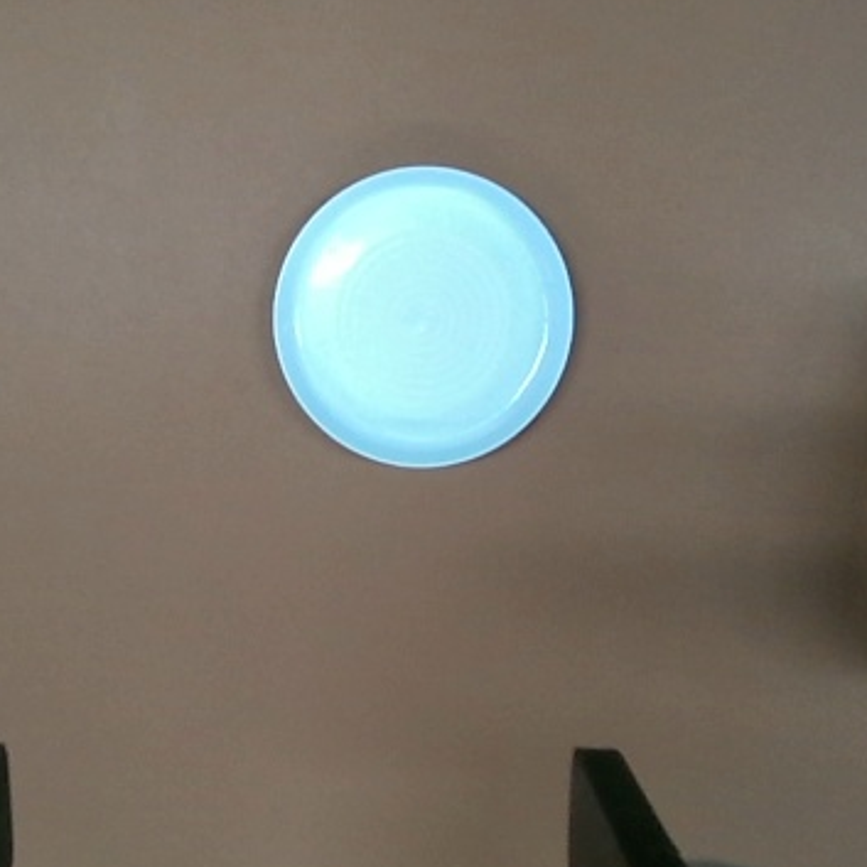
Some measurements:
For the light blue plate, the width is 18.4 cm.
The distance from the camera to the light blue plate is 59.9 cm.
